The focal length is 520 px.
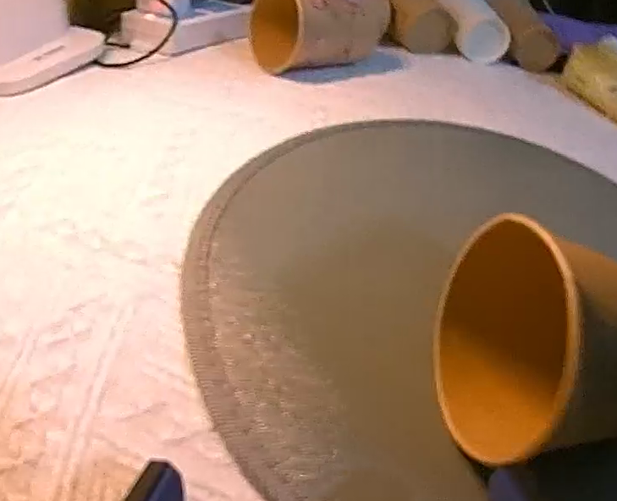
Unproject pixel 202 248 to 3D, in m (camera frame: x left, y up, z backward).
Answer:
(0.043, 0.002, -0.208)

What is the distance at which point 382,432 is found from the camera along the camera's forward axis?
0.501 ft

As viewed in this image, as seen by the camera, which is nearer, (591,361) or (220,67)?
(591,361)

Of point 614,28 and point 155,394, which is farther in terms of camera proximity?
point 614,28

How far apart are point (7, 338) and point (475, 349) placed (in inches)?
6.46

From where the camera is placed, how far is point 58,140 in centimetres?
27.0

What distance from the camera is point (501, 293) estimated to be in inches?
6.50

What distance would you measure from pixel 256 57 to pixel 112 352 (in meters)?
0.29

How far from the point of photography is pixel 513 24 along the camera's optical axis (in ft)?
1.59

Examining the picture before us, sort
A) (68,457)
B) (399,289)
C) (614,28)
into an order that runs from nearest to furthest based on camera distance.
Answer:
(68,457) < (399,289) < (614,28)

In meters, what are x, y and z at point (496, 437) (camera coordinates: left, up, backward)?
(-0.058, -0.056, -0.144)

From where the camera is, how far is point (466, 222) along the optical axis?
25.0 centimetres

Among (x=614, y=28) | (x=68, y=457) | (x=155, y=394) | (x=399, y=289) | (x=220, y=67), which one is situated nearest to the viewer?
(x=68, y=457)

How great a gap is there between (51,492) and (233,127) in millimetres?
228

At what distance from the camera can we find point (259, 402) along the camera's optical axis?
156 millimetres

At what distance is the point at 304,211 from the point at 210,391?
0.345 feet

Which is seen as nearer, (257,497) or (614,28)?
(257,497)

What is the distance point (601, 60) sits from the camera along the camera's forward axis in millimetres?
422

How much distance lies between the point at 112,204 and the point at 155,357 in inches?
3.66

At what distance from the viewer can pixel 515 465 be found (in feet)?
0.34

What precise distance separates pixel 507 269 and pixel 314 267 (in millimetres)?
78

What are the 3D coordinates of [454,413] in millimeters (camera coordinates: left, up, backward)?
(-47, -51, -155)

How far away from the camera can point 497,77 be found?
46.0cm
